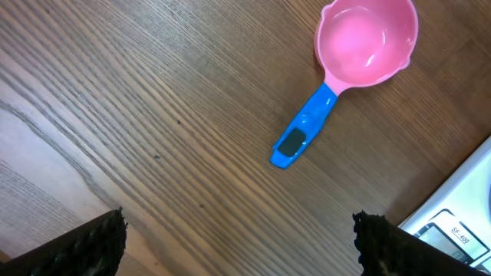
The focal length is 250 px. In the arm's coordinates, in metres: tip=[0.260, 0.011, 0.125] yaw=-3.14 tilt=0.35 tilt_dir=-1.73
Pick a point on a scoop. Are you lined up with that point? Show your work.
Scoop: pixel (367, 27)
Where the gripper would land: (236, 158)
Offset right in the picture: about 0.110 m
Offset up in the picture: about 0.117 m
Picture right, in the arm's axes = (cos(yaw), sin(yaw)) = (cos(-3.14), sin(-3.14)) = (-1.000, -0.002)
Picture up, in the arm's axes = (-sin(yaw), cos(yaw)) = (0.002, -1.000)
Move = offset right * picture right + offset up * picture up = 0.110 * (-1.000, -0.002) + 0.117 * (0.002, -1.000) = (-0.110, -0.117) m
New position = tip + move = (0.260, 0.011) + (-0.110, -0.117) = (0.150, -0.106) m
Length of the move = sqrt((-0.110)^2 + (-0.117)^2) = 0.161 m
Lined up (within 0.02 m)? 0.161 >= 0.02, so no
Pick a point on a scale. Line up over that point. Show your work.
Scale: pixel (449, 222)
Where the gripper would land: (236, 158)
Offset right in the picture: about 0.197 m
Offset up in the picture: about -0.056 m
Picture right, in the arm's axes = (cos(yaw), sin(yaw)) = (cos(-3.14), sin(-3.14)) = (-1.000, -0.002)
Picture up, in the arm's axes = (-sin(yaw), cos(yaw)) = (0.002, -1.000)
Move = offset right * picture right + offset up * picture up = 0.197 * (-1.000, -0.002) + (-0.056) * (0.002, -1.000) = (-0.197, 0.056) m
New position = tip + move = (0.260, 0.011) + (-0.197, 0.056) = (0.063, 0.067) m
Length of the move = sqrt((-0.197)^2 + 0.056^2) = 0.205 m
Already lined up (within 0.02 m)? 0.205 >= 0.02, so no
